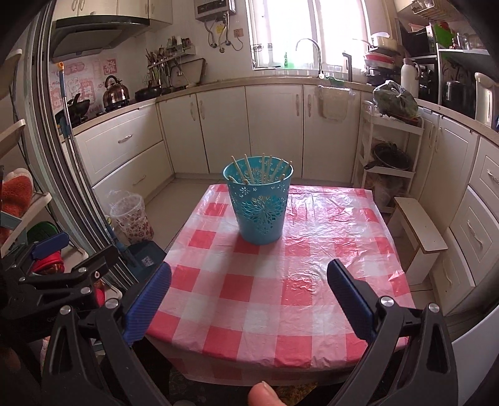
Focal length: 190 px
> How wide do my fingers need to spread to hold the teal cut-out basket? Answer in centimetres.
11.5
> If you measured from the camera, would the white rack or the teal cut-out basket be closer?
teal cut-out basket
> What's the distance to the red-and-white checked table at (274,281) from the camera position? Answer in centimetres.
34.2
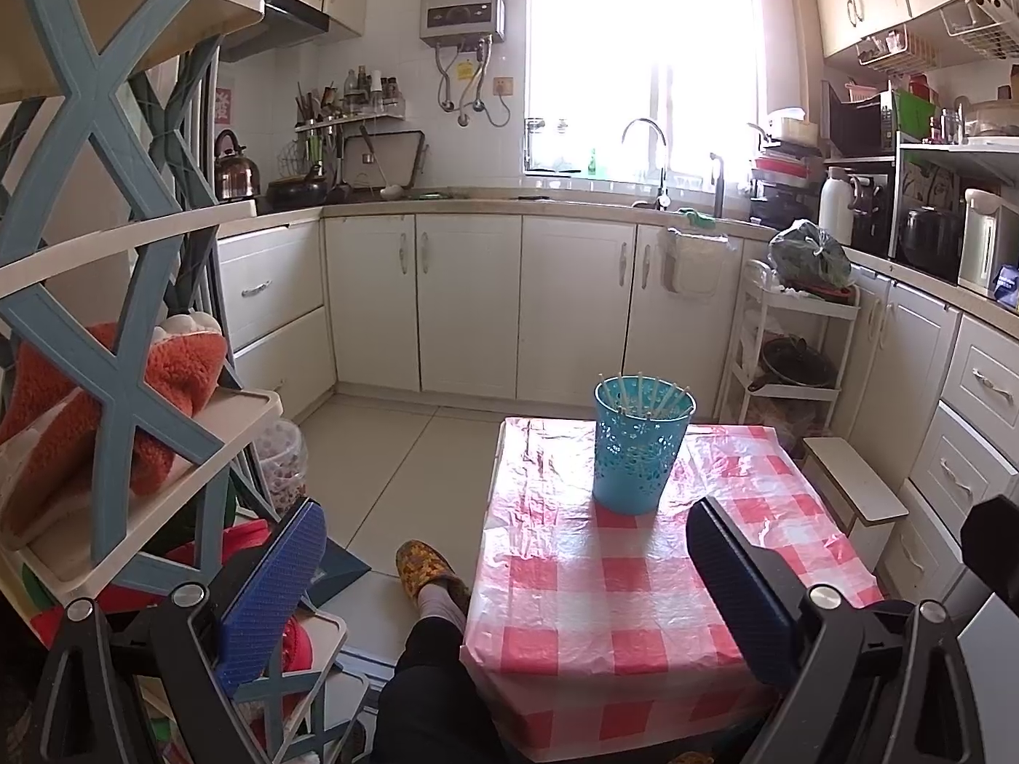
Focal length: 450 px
> If you measured from the camera, would the blue-and-cream shelf rack or the rolling cart be closer?
blue-and-cream shelf rack
> What's the distance to the red-and-white checked cloth from the camera position? Answer in centimetres.
44.7
